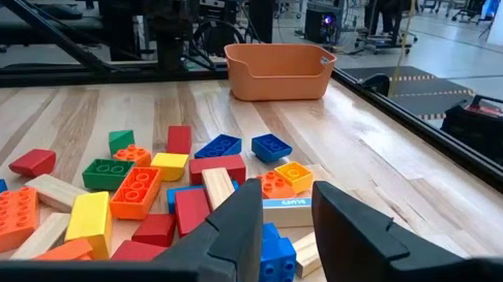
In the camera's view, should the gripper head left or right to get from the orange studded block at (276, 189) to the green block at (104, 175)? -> left
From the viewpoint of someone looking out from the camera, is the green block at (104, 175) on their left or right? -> left
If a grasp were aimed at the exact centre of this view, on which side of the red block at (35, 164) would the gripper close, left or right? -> right
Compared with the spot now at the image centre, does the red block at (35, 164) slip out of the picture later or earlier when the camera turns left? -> later
